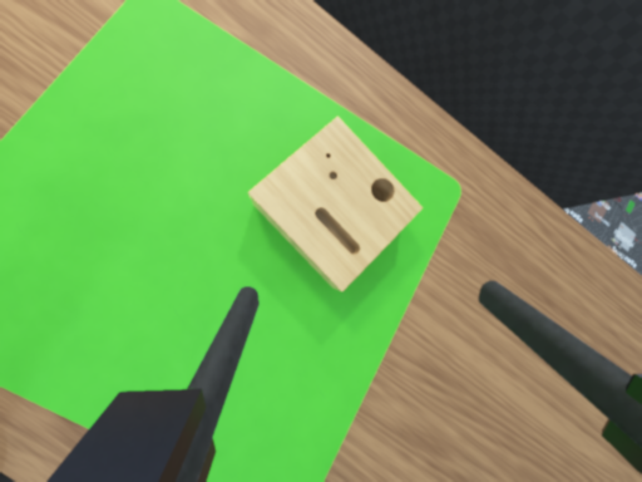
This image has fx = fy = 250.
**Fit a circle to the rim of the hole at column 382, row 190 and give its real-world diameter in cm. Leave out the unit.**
2.4

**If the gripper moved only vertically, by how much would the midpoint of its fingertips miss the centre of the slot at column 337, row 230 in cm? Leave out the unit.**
4.6

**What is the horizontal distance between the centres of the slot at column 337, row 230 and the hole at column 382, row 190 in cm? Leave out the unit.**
5.9

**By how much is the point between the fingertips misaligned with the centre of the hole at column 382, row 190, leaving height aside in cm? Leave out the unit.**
9.9

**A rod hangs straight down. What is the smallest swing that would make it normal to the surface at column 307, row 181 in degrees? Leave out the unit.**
0

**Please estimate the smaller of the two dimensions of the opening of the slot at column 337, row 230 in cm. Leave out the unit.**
1.2

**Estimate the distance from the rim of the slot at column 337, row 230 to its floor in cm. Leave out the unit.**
1.6

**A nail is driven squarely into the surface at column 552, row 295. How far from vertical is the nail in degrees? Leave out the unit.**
0

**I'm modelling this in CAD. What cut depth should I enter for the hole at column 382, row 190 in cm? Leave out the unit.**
2.9

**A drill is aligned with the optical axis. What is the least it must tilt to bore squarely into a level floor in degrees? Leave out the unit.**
11

